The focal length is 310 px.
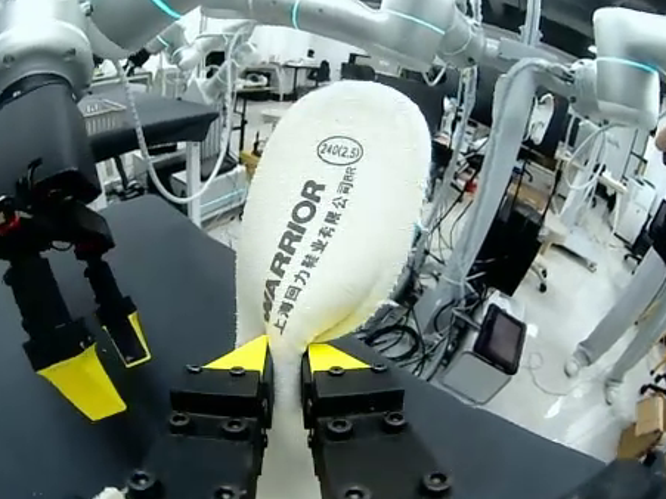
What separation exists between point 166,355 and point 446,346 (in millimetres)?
1085

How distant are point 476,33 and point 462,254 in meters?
0.700

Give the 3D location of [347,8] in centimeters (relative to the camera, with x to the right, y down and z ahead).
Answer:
(4.1, -40.4, 41.4)

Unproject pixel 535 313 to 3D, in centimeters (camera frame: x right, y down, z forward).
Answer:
(129.5, 42.3, 165.6)

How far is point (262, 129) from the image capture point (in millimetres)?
2684

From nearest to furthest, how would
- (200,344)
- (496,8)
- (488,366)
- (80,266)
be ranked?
(200,344)
(80,266)
(488,366)
(496,8)

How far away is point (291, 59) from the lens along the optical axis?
529.3 centimetres

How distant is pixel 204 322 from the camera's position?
35.6 centimetres

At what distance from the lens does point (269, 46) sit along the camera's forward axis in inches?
188.11

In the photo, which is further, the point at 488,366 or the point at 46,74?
the point at 488,366

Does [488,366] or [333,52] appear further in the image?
[333,52]

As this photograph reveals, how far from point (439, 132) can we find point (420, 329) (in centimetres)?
94.6

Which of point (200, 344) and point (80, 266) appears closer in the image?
point (200, 344)

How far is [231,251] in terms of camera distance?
47.6 centimetres

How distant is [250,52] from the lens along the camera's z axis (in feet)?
4.577

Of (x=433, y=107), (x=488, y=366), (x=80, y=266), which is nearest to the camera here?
(x=80, y=266)

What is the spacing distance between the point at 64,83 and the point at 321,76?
21.443 ft

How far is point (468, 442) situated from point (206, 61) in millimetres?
2121

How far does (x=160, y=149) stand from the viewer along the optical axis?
5.896 feet

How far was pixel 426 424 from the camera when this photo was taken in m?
0.298

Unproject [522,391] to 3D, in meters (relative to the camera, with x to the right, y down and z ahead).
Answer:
(0.914, 0.679, 1.172)

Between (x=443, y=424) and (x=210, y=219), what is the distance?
176.7cm

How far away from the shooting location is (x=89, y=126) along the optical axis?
796 millimetres
